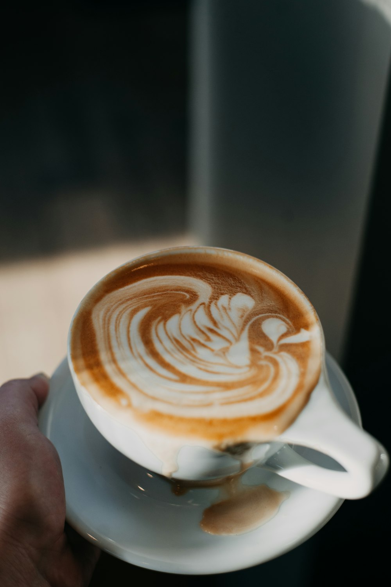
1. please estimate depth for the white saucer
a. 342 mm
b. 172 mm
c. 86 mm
a
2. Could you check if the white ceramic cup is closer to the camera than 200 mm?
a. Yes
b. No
b
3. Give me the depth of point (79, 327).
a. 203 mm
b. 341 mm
b
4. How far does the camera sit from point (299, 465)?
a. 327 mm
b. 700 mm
a
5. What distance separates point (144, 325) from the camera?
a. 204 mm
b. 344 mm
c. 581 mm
b
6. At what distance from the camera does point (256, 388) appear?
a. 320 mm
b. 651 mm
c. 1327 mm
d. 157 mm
a
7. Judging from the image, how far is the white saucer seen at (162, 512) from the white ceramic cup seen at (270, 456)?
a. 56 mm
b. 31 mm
a
